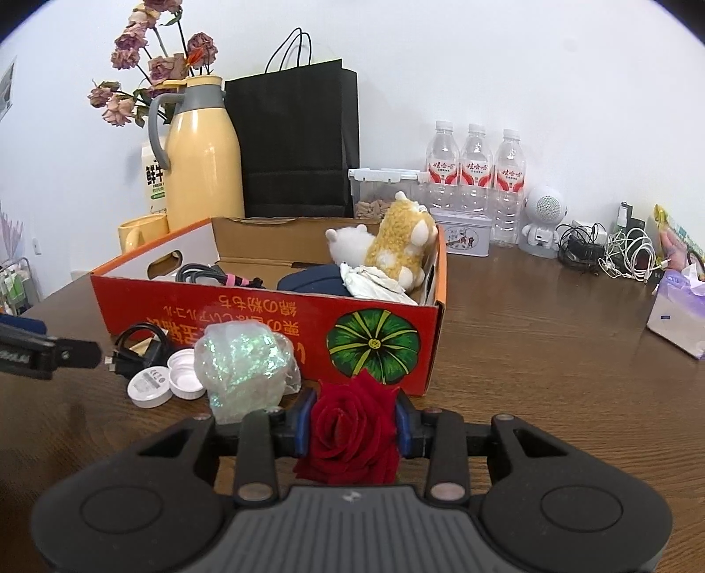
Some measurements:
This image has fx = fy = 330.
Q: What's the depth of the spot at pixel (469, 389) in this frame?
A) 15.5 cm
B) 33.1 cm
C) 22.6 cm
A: C) 22.6 cm
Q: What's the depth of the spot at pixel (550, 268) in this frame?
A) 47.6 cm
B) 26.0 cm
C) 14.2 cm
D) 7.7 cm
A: A) 47.6 cm
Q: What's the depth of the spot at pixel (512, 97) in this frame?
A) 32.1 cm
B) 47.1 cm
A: B) 47.1 cm
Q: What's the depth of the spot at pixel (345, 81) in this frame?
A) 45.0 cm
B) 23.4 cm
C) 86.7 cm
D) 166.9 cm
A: A) 45.0 cm
